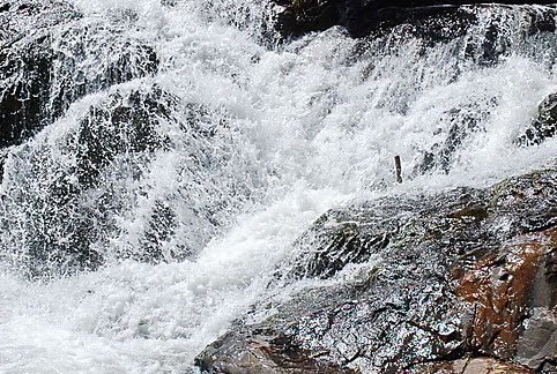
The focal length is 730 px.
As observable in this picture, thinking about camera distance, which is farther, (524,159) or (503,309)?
(524,159)

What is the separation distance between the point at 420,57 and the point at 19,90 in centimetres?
600

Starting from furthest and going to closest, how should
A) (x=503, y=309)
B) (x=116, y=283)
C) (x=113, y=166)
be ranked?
1. (x=113, y=166)
2. (x=116, y=283)
3. (x=503, y=309)

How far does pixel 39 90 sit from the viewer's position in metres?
11.0

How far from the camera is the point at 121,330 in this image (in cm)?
746

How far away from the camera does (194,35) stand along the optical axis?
1210 cm

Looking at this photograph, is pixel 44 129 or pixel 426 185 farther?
pixel 44 129

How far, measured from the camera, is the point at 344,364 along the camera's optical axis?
572 centimetres

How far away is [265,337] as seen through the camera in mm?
6228

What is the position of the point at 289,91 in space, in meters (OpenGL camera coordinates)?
(0.16, 1.43, -11.10)

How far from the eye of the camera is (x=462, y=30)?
11087mm

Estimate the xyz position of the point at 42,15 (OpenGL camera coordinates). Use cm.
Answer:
(-397, 288, -1239)

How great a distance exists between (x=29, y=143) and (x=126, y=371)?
16.7 feet

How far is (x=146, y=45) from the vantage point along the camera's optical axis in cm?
1160

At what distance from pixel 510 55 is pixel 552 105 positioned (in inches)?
64.2

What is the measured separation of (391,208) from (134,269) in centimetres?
318

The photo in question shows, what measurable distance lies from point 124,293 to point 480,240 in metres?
3.89

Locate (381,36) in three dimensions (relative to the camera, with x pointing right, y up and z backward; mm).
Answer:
(1613, 2348, -11601)

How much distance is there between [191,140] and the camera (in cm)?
1012

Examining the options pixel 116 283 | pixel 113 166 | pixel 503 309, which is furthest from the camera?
pixel 113 166

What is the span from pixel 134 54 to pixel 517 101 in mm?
5692

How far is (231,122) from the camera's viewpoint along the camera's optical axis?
1046 centimetres

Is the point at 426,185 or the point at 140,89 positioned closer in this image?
the point at 426,185
